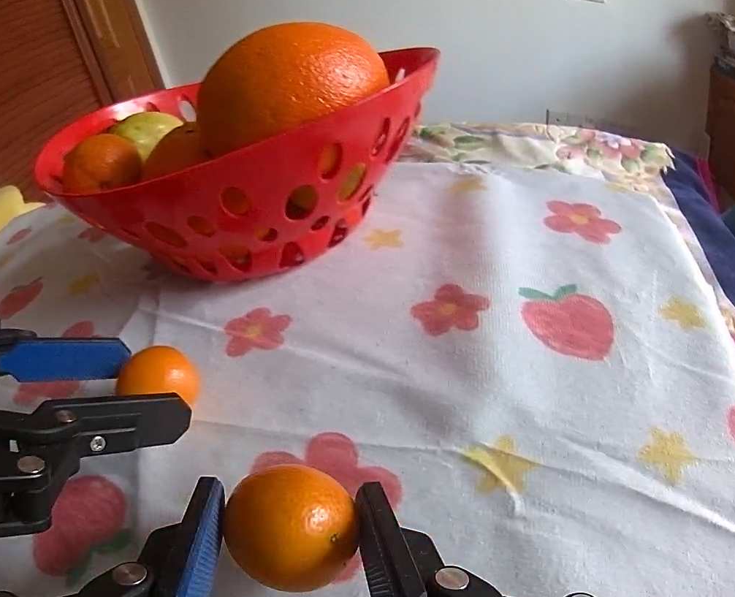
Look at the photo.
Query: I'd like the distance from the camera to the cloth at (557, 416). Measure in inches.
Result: That's 6.2 inches.
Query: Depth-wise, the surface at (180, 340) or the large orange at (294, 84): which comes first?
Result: Closer: the large orange at (294, 84)
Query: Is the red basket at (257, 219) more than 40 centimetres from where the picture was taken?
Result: no
